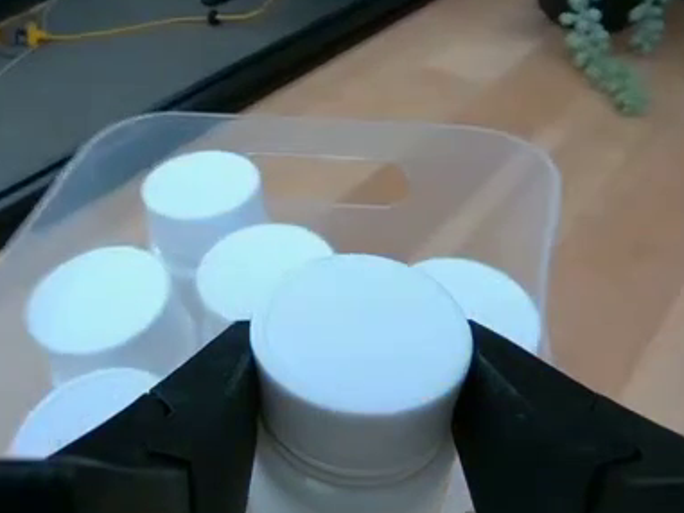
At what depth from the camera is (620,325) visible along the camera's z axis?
9.05 inches

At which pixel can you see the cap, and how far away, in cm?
(354,449), 8.8 cm

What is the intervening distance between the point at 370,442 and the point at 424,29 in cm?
39.5

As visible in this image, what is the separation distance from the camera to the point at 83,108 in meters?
2.000

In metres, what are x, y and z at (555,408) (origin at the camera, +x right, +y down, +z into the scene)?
(0.026, 0.019, 0.075)

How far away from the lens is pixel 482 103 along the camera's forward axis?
1.148 ft

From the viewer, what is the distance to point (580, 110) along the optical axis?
0.345m

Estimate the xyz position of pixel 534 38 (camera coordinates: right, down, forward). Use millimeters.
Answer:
(132, -152, 416)

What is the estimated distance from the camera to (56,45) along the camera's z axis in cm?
238.1

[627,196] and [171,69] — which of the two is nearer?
[627,196]

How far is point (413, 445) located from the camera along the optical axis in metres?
0.091

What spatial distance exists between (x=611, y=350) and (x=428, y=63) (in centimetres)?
23.5

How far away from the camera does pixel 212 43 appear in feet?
7.744

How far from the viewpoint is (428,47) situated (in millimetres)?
405

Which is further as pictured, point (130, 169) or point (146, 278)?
point (130, 169)

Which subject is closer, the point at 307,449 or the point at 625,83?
the point at 307,449

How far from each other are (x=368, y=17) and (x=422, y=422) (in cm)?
37.8

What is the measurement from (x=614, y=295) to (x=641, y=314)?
12 mm
